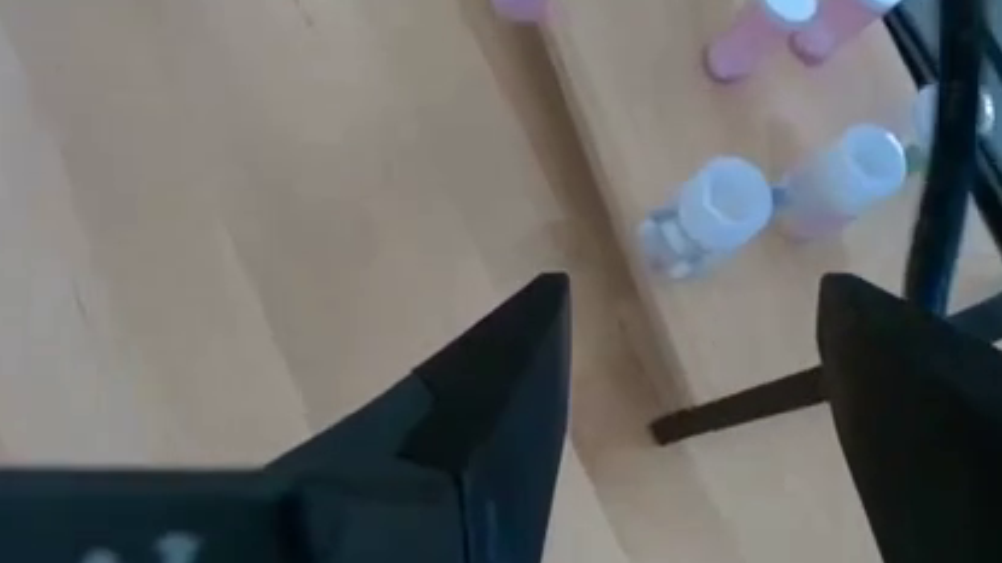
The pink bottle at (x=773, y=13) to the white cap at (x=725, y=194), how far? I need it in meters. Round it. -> 0.09 meters
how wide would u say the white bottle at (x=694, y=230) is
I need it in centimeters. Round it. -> 3 centimeters or so.
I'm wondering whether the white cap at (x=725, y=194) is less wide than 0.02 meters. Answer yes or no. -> no
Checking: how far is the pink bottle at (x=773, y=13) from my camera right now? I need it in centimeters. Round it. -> Close to 33 centimeters.
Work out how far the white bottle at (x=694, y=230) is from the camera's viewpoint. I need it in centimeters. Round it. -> Estimated at 30 centimeters.
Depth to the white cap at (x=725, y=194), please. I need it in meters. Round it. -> Maybe 0.29 meters.
